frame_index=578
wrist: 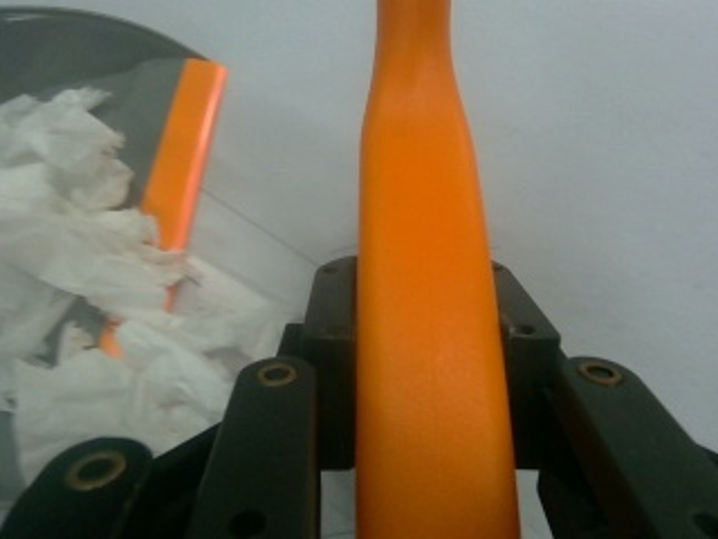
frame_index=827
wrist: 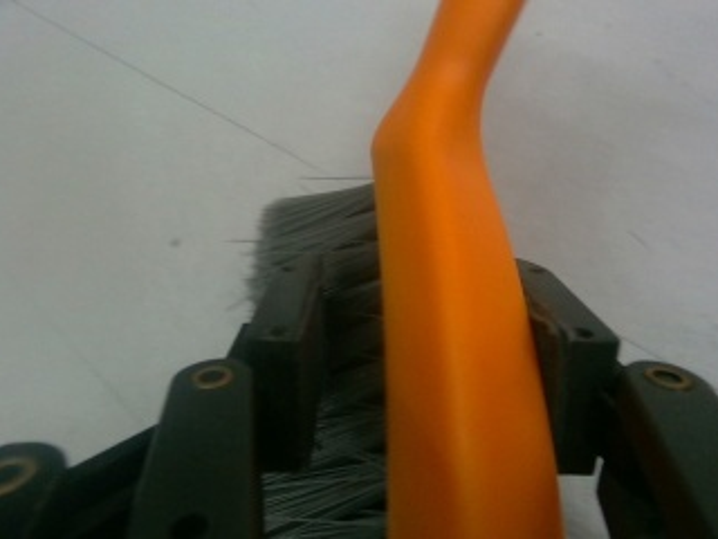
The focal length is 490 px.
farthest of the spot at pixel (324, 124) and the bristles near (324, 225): The spot at pixel (324, 124)
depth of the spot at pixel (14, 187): 19.1 centimetres
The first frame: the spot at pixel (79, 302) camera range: 15.7 centimetres
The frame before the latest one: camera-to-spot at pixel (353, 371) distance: 7.8 centimetres
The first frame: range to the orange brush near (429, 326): 7.7 centimetres
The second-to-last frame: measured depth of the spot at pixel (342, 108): 19.7 centimetres
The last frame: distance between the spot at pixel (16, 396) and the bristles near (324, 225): 10.7 centimetres
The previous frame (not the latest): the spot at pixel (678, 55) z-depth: 19.4 centimetres
